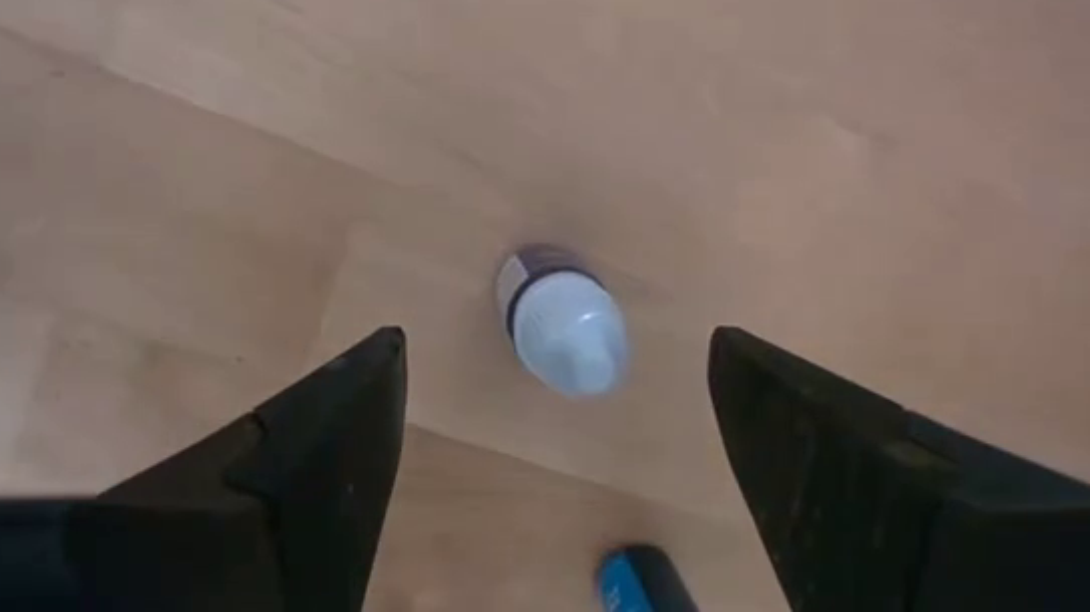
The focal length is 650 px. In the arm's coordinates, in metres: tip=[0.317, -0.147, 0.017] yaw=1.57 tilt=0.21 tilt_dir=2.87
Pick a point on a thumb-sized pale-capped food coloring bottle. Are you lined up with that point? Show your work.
Thumb-sized pale-capped food coloring bottle: at (557, 324)
Spot straight below the gripper: (576, 362)
Offset right in the picture: about -0.004 m
Offset up in the picture: about 0.008 m
Picture right, in the arm's axes = (cos(yaw), sin(yaw)) = (cos(1.57), sin(1.57)) = (0.001, 1.000)
Picture up, in the arm's axes = (-sin(yaw), cos(yaw)) = (-1.000, 0.001)
Move = offset right * picture right + offset up * picture up = -0.004 * (0.001, 1.000) + 0.008 * (-1.000, 0.001) = (-0.008, -0.004) m
New position = tip + move = (0.317, -0.147) + (-0.008, -0.004) = (0.309, -0.151) m
Distance to move = sqrt((-0.008)^2 + (-0.004)^2) = 0.009 m
Lined up (within 0.02 m)? 0.009 < 0.02, so yes
